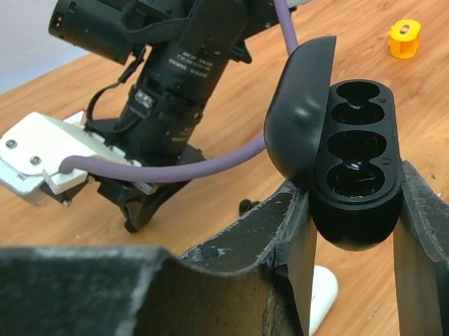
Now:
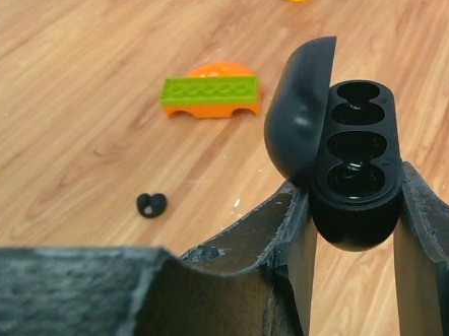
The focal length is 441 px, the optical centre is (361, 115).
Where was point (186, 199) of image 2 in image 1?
hidden
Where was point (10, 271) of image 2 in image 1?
on the gripper
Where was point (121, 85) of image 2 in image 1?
[242, 106]
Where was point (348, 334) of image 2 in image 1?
out of view
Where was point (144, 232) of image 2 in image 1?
hidden
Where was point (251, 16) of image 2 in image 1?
[359, 65]
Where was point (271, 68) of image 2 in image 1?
hidden
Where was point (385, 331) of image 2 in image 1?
out of view
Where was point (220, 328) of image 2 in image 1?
on the gripper
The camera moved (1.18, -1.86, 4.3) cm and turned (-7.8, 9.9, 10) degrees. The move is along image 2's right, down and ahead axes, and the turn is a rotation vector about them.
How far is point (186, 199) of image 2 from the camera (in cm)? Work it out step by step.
In image 1: hidden, so can't triangulate
Depth by eye ≈ 39.9 cm
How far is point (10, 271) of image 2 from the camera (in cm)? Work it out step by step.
In image 1: it moves with the camera, so can't triangulate
Depth by eye ≈ 3.3 cm
